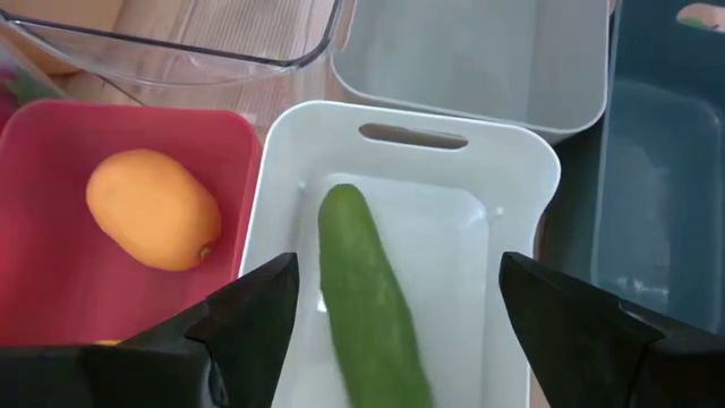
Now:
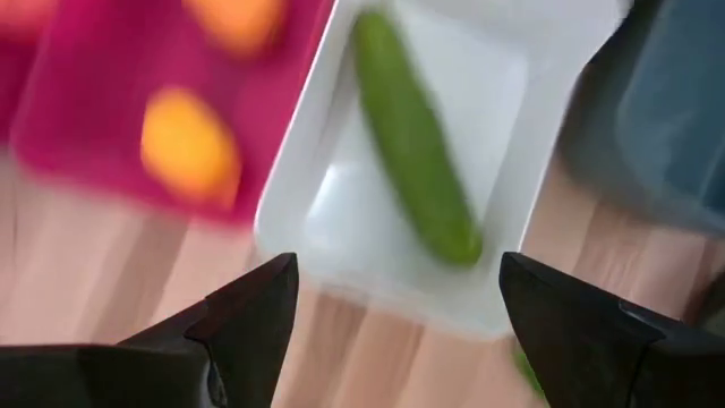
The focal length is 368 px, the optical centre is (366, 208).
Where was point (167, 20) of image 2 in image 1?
[100, 249]
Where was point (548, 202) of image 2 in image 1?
hidden
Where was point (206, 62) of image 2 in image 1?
[145, 284]
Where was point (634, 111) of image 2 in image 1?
[612, 227]
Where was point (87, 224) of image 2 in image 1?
out of view
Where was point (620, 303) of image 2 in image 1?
on the gripper
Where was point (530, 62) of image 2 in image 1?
[485, 206]
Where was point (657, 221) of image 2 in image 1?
hidden
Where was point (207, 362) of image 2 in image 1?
on the gripper
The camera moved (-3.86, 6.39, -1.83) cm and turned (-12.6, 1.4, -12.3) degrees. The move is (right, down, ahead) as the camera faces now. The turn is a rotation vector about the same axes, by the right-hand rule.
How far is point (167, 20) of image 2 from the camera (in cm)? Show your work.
Match in image 1: (100, 249)
Lens distortion: small
Without the rotation = (100, 249) rotated by (12.6, -1.4, 12.3) degrees = (87, 107)
Shift in y = 107 - 20 = 87 px
Pixels from centre = 107 - 208 = -101 px
Depth = (focal length * move down - pixels from centre * move ahead) / shift = (368 * 6.39 - (-101) * (-1.83)) / 87 = (2351.52 - 184.83) / 87 = 2166.69 / 87 = 24.9 cm
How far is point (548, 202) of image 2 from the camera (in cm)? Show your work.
Match in image 1: hidden, so can't triangulate
Depth: about 25.8 cm
